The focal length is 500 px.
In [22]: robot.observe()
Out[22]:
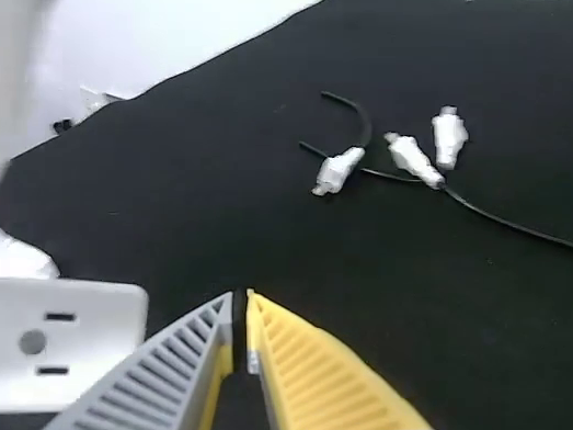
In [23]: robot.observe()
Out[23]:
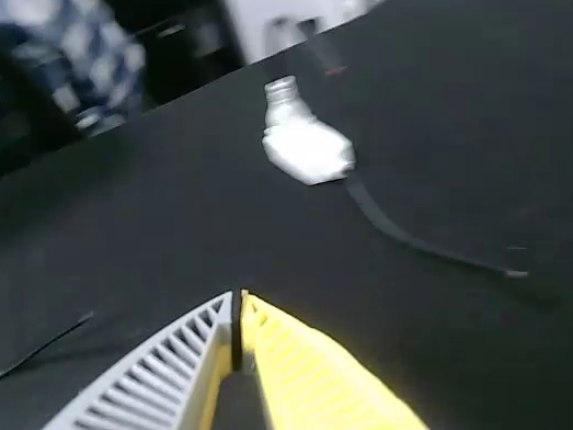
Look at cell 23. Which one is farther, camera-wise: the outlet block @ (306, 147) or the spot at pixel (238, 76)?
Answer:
It's the spot at pixel (238, 76).
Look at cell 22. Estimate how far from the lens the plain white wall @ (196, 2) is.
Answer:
It's about 97.4cm away.
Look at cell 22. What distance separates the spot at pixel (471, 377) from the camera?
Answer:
That's 22.8cm.
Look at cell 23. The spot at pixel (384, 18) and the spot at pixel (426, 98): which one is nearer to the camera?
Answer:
Closer: the spot at pixel (426, 98)
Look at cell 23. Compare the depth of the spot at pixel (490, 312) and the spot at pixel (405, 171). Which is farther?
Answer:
The more distant is the spot at pixel (405, 171).
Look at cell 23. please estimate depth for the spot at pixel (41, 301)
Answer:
It's about 29.3cm away.
